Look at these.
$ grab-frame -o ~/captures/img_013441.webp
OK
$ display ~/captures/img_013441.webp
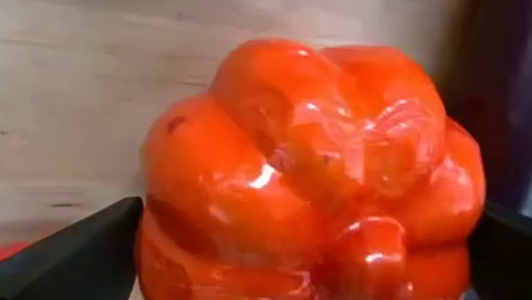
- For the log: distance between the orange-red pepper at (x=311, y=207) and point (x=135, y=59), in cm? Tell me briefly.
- Roughly 6.2 centimeters.
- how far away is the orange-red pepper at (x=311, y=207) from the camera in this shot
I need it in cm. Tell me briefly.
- It's 7.5 centimeters away.
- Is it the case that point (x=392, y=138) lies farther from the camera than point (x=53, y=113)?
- No.
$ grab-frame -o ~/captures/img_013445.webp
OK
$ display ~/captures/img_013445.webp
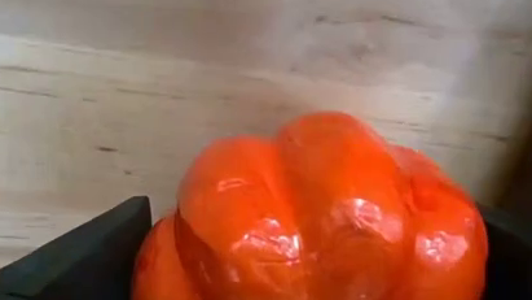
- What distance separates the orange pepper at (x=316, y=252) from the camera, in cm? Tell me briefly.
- Looks like 7.0 centimeters.
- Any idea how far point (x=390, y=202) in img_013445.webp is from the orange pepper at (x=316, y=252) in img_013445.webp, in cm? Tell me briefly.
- Just about 1.5 centimeters.
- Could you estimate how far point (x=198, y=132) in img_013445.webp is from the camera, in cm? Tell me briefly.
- Roughly 11.5 centimeters from the viewpoint.
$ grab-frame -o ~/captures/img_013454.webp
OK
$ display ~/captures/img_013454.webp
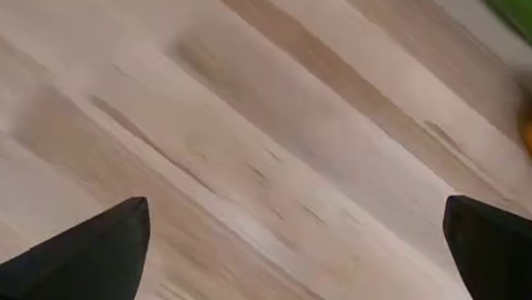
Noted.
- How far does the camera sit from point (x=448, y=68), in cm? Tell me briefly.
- I'd estimate 24.5 centimeters.
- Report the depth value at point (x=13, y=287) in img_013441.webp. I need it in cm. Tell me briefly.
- It's 6.2 centimeters away.
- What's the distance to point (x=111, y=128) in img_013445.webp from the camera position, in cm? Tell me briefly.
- 11.1 centimeters from the camera.
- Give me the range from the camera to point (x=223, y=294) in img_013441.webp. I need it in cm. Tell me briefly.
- It's about 7.7 centimeters away.
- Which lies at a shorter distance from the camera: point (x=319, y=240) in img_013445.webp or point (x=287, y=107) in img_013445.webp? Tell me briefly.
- Pretty sure it's point (x=319, y=240) in img_013445.webp.
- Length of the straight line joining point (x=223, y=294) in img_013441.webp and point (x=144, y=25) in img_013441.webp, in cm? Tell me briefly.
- Close to 6.8 centimeters.
